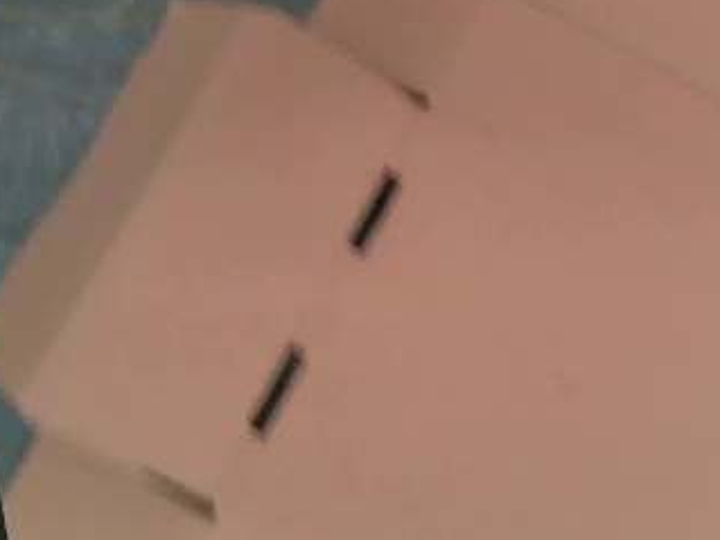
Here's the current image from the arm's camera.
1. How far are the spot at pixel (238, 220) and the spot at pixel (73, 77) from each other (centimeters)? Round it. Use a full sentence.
The distance from the spot at pixel (238, 220) to the spot at pixel (73, 77) is 7 cm.
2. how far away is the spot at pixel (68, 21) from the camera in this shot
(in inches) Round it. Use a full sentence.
The spot at pixel (68, 21) appears at a camera distance of 9 in.
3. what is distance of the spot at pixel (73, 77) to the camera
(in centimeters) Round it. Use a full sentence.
The camera sees the spot at pixel (73, 77) at a depth of 23 cm.
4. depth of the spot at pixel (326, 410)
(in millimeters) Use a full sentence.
The estimated depth of the spot at pixel (326, 410) from the camera is 201 mm.
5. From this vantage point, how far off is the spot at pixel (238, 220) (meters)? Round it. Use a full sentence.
The camera is separated from the spot at pixel (238, 220) by 0.20 m.
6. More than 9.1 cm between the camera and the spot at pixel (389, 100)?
yes
